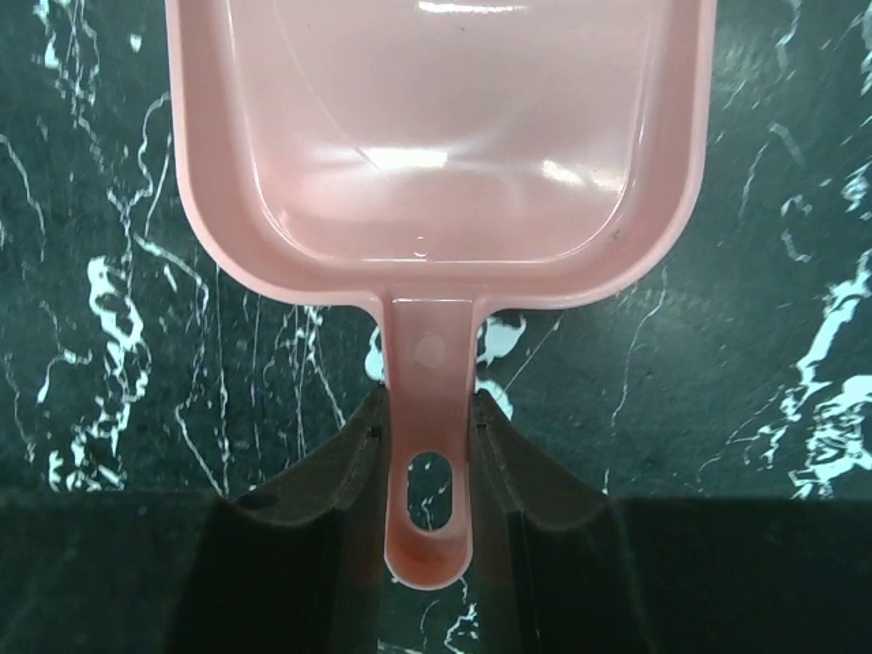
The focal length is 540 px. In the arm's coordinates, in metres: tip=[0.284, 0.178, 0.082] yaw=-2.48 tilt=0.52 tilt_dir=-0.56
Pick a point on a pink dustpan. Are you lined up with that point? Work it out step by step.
Pink dustpan: pixel (433, 164)
Spot straight below the gripper: (431, 403)
Gap right in the image ≈ -0.007 m
Gap up in the image ≈ 0.061 m
Image right, in the arm's axes = (cos(yaw), sin(yaw)) = (cos(-2.48), sin(-2.48)) = (-0.789, -0.614)
Image up, in the arm's axes = (-sin(yaw), cos(yaw)) = (0.614, -0.789)
Move = gap right × image right + gap up × image up = -0.007 × (-0.789, -0.614) + 0.061 × (0.614, -0.789) = (0.043, -0.044) m
Goal = tip + move = (0.284, 0.178) + (0.043, -0.044) = (0.327, 0.134) m
Distance to move = √(0.043² + (-0.044)²) = 0.062 m
Lined up (within 0.02 m)? 0.062 ≥ 0.02, so no
